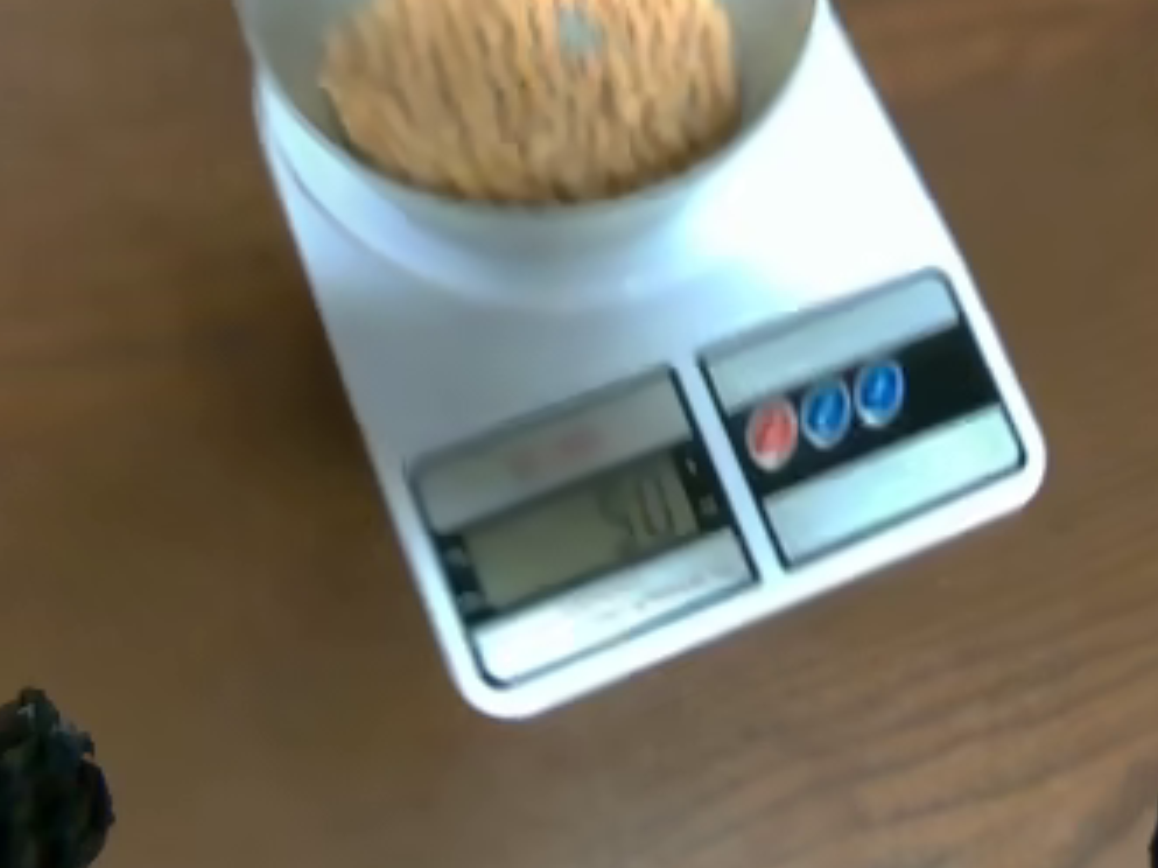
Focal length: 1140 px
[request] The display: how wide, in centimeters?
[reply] 2.0 cm.
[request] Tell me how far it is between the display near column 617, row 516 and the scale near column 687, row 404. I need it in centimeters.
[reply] 3.2 cm.
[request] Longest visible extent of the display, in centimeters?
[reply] 5.1 cm.
